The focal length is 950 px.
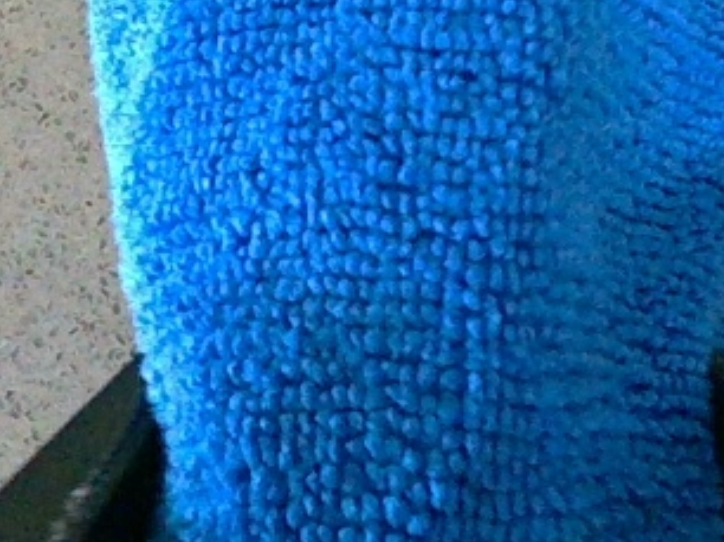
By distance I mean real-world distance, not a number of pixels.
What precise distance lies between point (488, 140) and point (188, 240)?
0.082 ft

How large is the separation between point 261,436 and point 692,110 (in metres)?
0.054

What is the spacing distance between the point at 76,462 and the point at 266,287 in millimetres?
20

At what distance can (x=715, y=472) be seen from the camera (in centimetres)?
9.2

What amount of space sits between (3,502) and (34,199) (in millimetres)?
210

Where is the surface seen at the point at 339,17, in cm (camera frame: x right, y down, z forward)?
(-0.2, -2.1, 7.5)

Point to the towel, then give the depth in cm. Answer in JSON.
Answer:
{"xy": [455, 72], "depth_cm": 7.4}

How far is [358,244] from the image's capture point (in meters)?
0.073

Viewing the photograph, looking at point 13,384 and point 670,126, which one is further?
point 13,384

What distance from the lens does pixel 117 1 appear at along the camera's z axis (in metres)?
0.086

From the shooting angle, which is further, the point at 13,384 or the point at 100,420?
the point at 13,384

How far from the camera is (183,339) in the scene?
0.245 feet

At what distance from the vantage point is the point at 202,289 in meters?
0.074

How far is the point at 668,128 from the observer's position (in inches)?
3.60

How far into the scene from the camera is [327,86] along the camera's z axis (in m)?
0.074

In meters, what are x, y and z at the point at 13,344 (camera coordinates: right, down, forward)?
(-0.096, 0.020, 0.260)

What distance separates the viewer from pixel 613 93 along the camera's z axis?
84 mm
